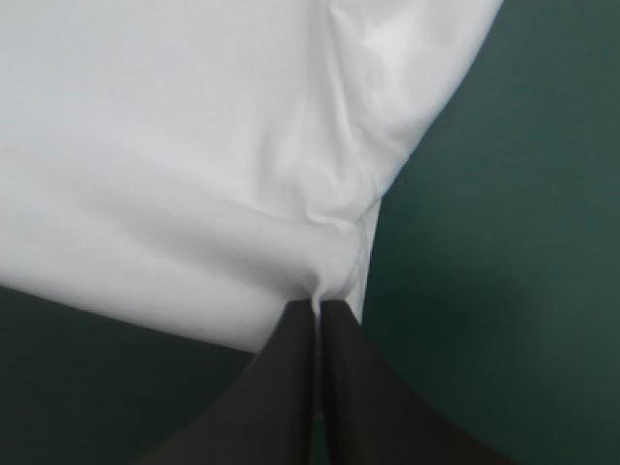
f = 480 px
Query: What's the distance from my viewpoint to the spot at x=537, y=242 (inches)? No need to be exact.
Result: 6 in
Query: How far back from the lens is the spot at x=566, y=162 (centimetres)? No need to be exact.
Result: 16 cm
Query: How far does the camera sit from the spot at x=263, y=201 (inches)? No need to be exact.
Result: 6 in
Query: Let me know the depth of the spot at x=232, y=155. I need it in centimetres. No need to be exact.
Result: 15 cm
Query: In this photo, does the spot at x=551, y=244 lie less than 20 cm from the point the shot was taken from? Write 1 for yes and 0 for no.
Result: 1
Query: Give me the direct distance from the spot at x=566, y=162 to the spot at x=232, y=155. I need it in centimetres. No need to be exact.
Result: 11 cm
